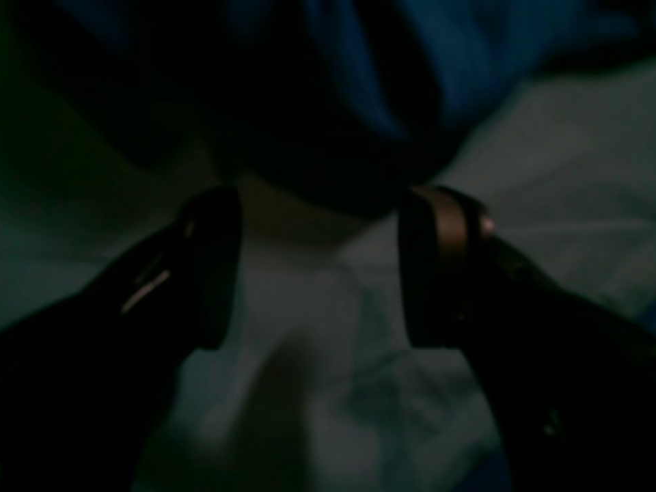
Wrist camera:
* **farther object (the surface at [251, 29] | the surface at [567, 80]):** surface at [567, 80]
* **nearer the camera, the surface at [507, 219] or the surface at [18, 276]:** surface at [18, 276]
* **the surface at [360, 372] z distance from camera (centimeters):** 16
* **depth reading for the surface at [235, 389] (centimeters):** 15
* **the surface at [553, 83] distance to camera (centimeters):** 17
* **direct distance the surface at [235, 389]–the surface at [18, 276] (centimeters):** 9
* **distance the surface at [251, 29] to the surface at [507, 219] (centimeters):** 13
